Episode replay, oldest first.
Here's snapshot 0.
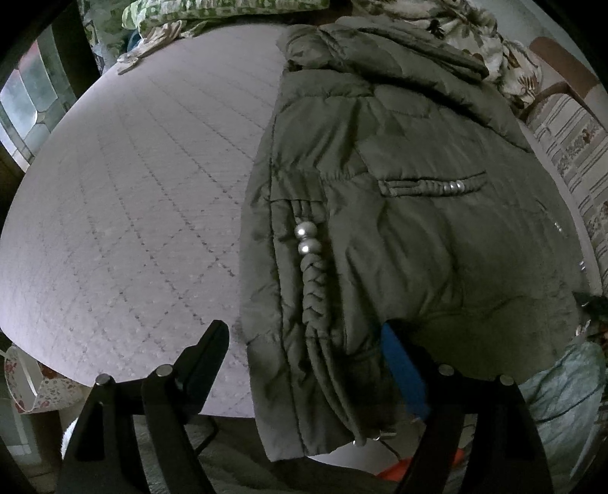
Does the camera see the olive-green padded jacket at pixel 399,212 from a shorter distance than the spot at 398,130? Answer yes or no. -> Yes
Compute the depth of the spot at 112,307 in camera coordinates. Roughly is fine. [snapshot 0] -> Approximately 0.12 meters
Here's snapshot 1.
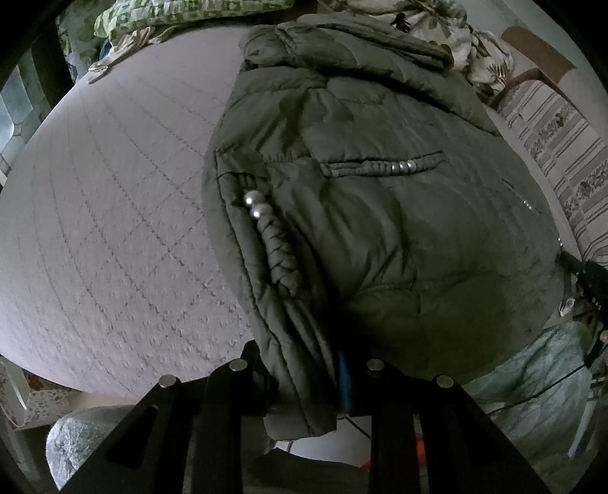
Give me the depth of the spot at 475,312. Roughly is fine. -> Approximately 0.11 meters
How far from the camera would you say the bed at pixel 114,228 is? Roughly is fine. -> Approximately 0.13 meters
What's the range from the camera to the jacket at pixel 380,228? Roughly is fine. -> Approximately 0.12 meters
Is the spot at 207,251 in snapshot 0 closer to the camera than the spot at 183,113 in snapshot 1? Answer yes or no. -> Yes
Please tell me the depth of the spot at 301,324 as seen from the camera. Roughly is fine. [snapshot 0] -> Approximately 0.10 meters
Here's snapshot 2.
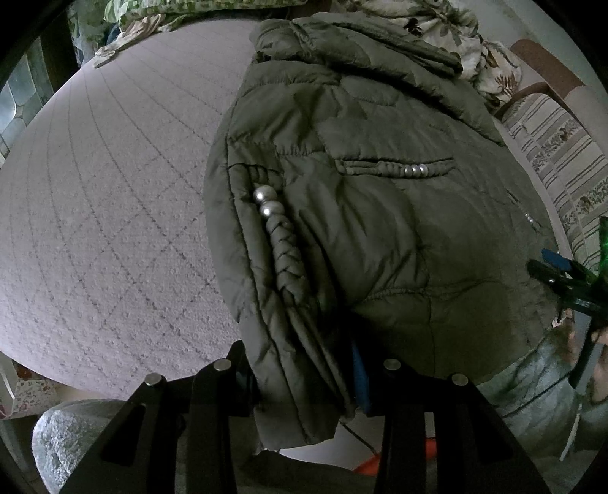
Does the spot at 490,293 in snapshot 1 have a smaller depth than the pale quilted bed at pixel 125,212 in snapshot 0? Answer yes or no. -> Yes
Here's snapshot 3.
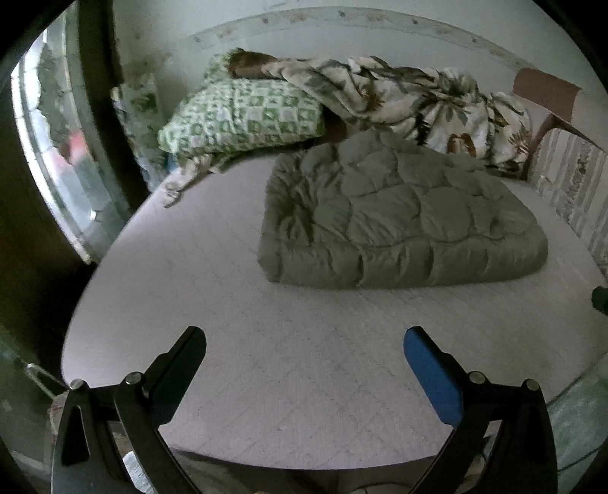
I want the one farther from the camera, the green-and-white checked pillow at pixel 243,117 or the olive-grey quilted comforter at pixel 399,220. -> The green-and-white checked pillow
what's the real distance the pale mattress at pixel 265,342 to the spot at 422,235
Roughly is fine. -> Approximately 0.24 meters
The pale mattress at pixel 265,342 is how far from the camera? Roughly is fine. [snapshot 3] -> Approximately 0.27 meters
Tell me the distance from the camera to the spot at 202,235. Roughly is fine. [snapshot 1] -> Approximately 0.14 meters
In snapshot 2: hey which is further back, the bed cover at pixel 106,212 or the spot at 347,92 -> The spot at 347,92
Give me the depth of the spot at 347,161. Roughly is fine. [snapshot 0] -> Approximately 0.14 meters
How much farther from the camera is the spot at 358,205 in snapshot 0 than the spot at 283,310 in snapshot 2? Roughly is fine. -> 0.04 meters
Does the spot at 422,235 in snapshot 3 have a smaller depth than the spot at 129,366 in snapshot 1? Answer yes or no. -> No
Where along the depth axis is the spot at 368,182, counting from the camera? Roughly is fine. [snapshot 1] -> Approximately 0.14 meters
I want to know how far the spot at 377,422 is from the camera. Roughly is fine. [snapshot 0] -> Approximately 0.09 meters
